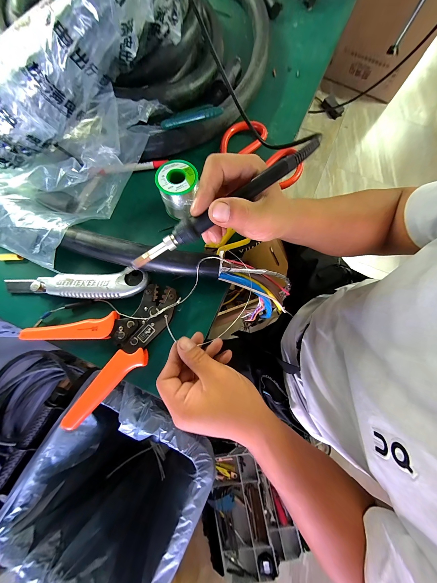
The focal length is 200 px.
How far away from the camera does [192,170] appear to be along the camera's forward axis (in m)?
0.260

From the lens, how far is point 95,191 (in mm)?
297

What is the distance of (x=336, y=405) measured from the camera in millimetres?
295

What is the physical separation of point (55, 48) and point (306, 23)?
0.525 meters

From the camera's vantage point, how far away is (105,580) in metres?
0.454

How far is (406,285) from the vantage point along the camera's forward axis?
0.689 feet

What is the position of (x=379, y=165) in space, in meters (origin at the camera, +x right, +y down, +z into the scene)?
(1.125, -0.879, 1.409)

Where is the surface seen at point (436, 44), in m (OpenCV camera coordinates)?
(1.610, -1.818, 1.487)

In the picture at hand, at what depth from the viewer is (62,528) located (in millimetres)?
497

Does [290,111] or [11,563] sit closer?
[290,111]

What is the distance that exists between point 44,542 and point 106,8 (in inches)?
36.19

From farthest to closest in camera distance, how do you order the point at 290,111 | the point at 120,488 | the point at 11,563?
the point at 120,488, the point at 11,563, the point at 290,111

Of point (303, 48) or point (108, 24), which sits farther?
point (303, 48)

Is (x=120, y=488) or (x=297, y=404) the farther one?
(x=120, y=488)

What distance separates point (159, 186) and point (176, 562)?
74.1 centimetres

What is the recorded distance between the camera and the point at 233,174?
17.4 cm

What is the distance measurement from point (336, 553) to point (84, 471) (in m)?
0.749

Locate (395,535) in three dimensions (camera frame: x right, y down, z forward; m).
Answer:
(0.148, 0.204, 0.168)

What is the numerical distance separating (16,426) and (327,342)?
1197 mm

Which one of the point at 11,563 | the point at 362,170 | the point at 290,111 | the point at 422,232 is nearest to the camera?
the point at 422,232

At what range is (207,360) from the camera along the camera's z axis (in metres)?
0.209

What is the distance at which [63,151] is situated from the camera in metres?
0.292

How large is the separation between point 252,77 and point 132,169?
0.830 ft
